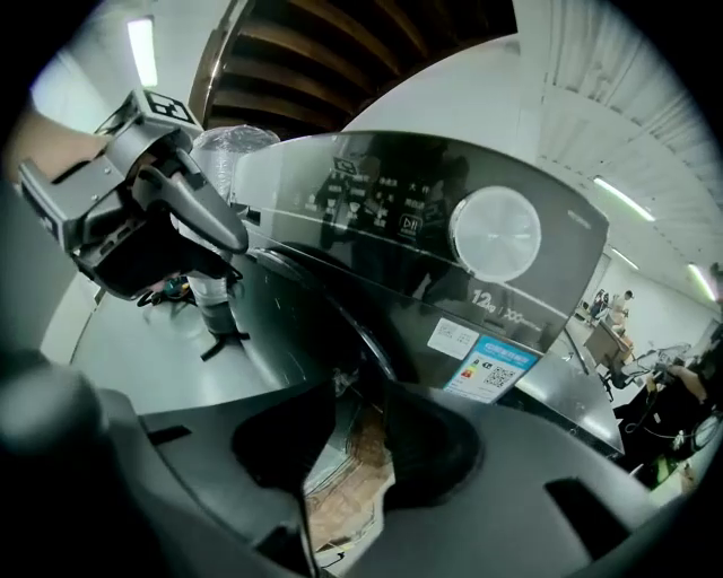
Report the depth value at the control panel at pixel column 452, row 244. Roughly is fine. Write numbers in words.
Four inches.
Which has more distance from the camera: the spot at column 504, row 378 or the spot at column 467, row 177?
The spot at column 504, row 378.
Say which is nearer to the lens: the spot at column 421, row 348 or the spot at column 434, row 263.
The spot at column 434, row 263.
How far back from the lens is the spot at column 373, row 150? Roughly is fine. Write numbers in words.
Five inches.
distance from camera to the spot at column 440, row 375? Roughly is fine. Write numbers in words.
Six inches.
Quick check: how far is the control panel at pixel column 452, row 244 from the spot at column 373, row 150? Roughly is fine. Write numbers in words.
Four inches.
Tell me the distance between the camera and the spot at column 390, row 175. Roughly is fine. Write numbers in words.
Five inches.
